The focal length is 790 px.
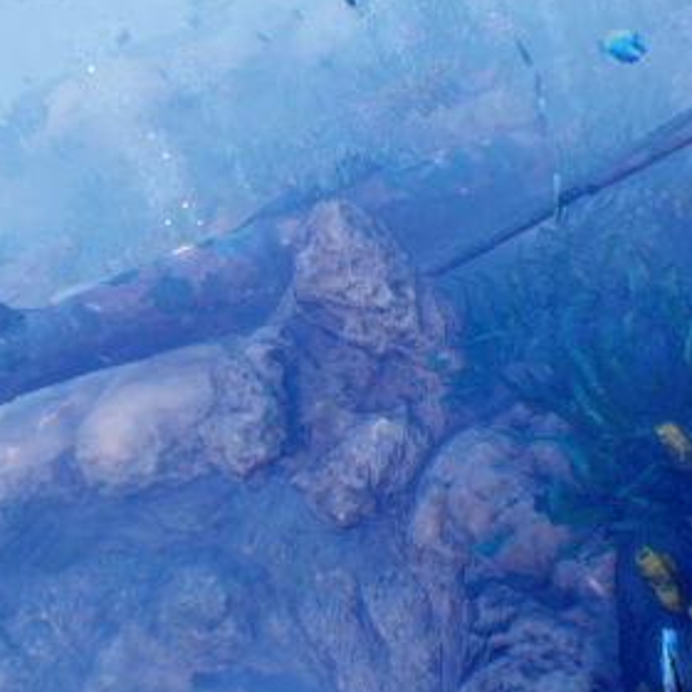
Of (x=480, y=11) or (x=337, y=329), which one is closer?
(x=337, y=329)

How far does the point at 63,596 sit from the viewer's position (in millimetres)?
12189

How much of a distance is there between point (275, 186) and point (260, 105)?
422 inches

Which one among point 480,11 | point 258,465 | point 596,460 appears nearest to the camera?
point 596,460

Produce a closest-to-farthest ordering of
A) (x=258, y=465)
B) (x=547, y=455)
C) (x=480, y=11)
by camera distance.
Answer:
(x=547, y=455)
(x=258, y=465)
(x=480, y=11)

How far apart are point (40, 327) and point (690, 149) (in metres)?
10.4

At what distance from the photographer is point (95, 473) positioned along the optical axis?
396 inches

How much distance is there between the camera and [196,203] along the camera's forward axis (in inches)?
705

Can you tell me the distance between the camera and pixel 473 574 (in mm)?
7297

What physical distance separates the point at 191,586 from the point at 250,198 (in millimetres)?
9732

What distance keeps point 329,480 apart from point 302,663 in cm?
416

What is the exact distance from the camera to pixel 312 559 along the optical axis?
10090 millimetres

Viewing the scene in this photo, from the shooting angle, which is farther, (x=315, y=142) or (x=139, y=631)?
(x=315, y=142)

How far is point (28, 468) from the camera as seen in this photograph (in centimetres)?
1101

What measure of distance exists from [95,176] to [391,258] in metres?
16.8

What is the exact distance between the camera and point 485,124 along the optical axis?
15088 millimetres

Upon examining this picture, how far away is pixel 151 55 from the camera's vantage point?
31.2 m

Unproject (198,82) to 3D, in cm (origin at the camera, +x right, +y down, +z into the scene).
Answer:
(-510, -927, 2743)

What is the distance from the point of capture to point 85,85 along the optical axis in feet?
83.2

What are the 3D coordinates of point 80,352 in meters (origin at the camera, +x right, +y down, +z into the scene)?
(-3.29, 0.05, 10.02)

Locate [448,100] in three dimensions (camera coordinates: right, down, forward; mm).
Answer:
(2152, -5138, 16103)

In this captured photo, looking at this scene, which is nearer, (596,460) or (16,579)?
(596,460)

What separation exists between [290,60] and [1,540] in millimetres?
27649
